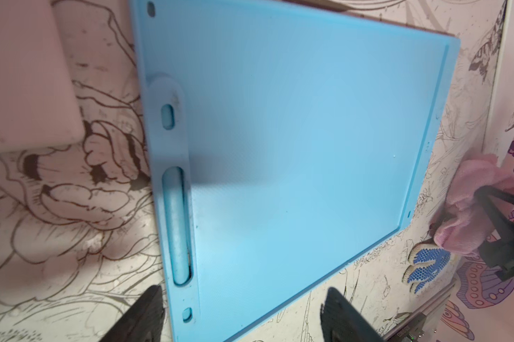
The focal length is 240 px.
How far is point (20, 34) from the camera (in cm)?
6.9
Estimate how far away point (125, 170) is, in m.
0.096
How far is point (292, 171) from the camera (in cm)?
14.7
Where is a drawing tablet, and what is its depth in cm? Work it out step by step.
Location: (294, 99)
Edge pixels: (231, 341), (297, 5)
Apparent size = sqrt((297 - 231)^2 + (341 - 5)^2) = 342 px
Actual size: about 19.7 cm
Distance from the camera = focal length * actual size / apparent size = 240 * 19.7 / 342 = 13.8 cm
